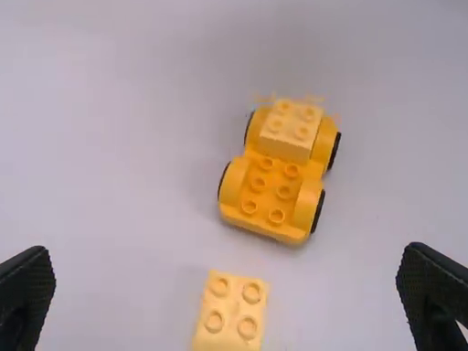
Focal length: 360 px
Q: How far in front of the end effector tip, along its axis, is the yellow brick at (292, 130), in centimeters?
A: Still 12 centimeters.
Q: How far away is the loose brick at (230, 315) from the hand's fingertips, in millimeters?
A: My estimate: 86 millimeters.
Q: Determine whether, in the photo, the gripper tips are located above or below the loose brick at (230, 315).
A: The gripper tips appear above the loose brick at (230, 315) in the photo.
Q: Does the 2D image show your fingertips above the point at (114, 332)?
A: Yes.
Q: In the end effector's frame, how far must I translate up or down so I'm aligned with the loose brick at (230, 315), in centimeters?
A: The gripper should go 8 centimeters down.
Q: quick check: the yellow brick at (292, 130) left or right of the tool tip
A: The yellow brick at (292, 130)? right.
